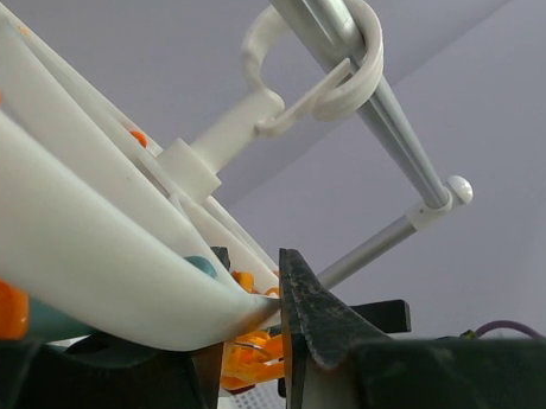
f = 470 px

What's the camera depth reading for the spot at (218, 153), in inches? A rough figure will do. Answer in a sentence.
The spot at (218, 153) lies at roughly 7 inches from the camera.

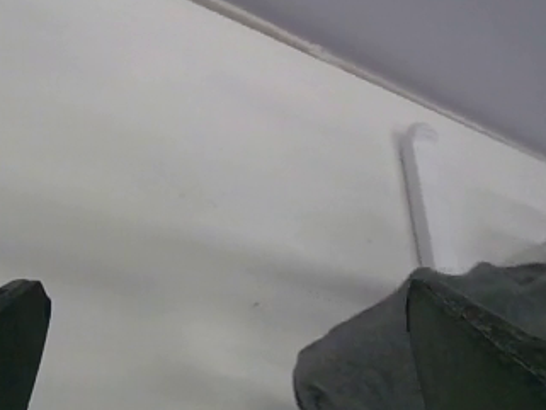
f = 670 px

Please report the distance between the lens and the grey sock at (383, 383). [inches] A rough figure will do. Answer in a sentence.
Along the camera's viewing axis, the grey sock at (383, 383) is 13 inches out.

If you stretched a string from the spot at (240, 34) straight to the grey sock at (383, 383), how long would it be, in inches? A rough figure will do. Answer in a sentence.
The spot at (240, 34) and the grey sock at (383, 383) sit about 16 inches from each other.

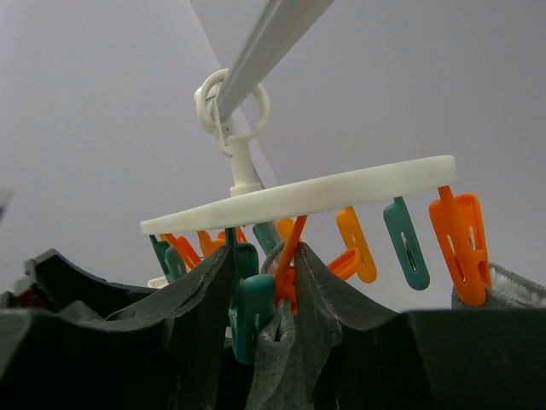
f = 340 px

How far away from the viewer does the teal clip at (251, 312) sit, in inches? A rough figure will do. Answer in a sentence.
The distance from the camera to the teal clip at (251, 312) is 5 inches.

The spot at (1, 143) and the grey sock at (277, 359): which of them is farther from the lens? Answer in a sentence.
As for the spot at (1, 143) and the grey sock at (277, 359), the farther away is the spot at (1, 143).

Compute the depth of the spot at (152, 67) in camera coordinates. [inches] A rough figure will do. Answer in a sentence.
The picture puts the spot at (152, 67) at a depth of 25 inches.

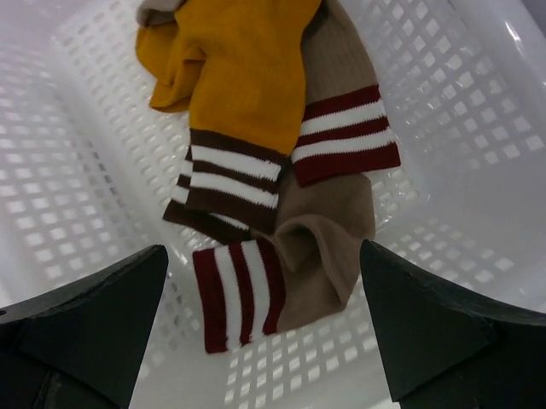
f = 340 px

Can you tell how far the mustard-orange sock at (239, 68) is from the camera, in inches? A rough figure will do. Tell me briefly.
The mustard-orange sock at (239, 68) sits 8 inches from the camera.

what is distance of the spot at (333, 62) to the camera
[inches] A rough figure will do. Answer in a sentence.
The spot at (333, 62) appears at a camera distance of 9 inches.

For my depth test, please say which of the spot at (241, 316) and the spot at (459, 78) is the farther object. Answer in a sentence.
Given the spot at (241, 316) and the spot at (459, 78), the farther one from the lens is the spot at (241, 316).

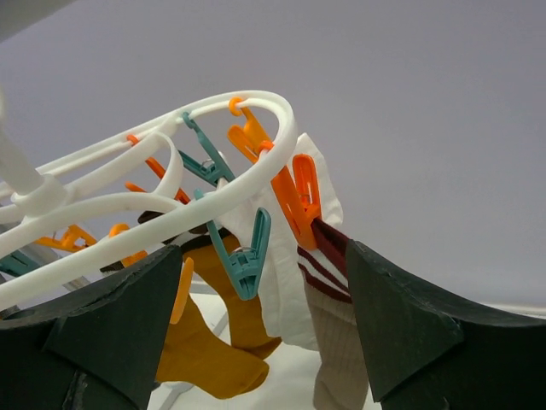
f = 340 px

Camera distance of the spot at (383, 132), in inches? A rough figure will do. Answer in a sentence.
The z-distance from the camera to the spot at (383, 132) is 15 inches.

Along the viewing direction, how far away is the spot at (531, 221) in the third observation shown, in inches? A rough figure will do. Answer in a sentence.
The camera is separated from the spot at (531, 221) in the third observation shown by 16 inches.

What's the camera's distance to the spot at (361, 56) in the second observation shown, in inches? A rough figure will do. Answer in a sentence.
Seen from the camera, the spot at (361, 56) in the second observation shown lies at a depth of 28 inches.

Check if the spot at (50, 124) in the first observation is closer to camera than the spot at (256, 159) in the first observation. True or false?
True

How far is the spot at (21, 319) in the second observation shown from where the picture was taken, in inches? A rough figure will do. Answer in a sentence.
The spot at (21, 319) in the second observation shown is at a depth of 5 inches.

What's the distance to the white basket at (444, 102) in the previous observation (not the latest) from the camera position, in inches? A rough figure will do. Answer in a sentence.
The white basket at (444, 102) in the previous observation (not the latest) appears at a camera distance of 8 inches.

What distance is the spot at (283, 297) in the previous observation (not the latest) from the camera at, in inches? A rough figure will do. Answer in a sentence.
Looking through the camera, the spot at (283, 297) in the previous observation (not the latest) is about 9 inches away.

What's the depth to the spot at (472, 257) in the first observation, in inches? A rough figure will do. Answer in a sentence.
The picture puts the spot at (472, 257) in the first observation at a depth of 32 inches.

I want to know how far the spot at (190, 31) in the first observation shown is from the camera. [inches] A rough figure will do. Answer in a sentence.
The spot at (190, 31) in the first observation shown sits 20 inches from the camera.

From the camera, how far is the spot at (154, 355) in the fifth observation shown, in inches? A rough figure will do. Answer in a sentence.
The estimated depth of the spot at (154, 355) in the fifth observation shown from the camera is 5 inches.

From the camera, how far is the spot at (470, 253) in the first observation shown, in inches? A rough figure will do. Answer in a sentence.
The z-distance from the camera to the spot at (470, 253) in the first observation shown is 32 inches.

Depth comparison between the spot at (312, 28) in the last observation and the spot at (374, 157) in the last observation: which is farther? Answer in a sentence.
Of the spot at (312, 28) in the last observation and the spot at (374, 157) in the last observation, the camera is farther from the spot at (374, 157) in the last observation.

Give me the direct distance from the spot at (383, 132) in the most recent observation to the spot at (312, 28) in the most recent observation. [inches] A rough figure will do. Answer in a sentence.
The real-world distance between the spot at (383, 132) in the most recent observation and the spot at (312, 28) in the most recent observation is approximately 5 inches.

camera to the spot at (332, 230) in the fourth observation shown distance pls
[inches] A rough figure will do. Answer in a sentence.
The distance from the camera to the spot at (332, 230) in the fourth observation shown comes out to 8 inches.

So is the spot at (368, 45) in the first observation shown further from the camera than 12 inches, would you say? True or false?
False

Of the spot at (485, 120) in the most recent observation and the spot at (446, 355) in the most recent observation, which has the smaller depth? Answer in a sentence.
Looking at the spot at (485, 120) in the most recent observation and the spot at (446, 355) in the most recent observation, what sits nearer the lens is the spot at (446, 355) in the most recent observation.

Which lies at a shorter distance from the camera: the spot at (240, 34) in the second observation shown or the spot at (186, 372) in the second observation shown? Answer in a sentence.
Of the spot at (240, 34) in the second observation shown and the spot at (186, 372) in the second observation shown, the lower depth value goes to the spot at (186, 372) in the second observation shown.

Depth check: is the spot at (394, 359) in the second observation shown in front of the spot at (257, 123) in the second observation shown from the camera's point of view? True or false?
True

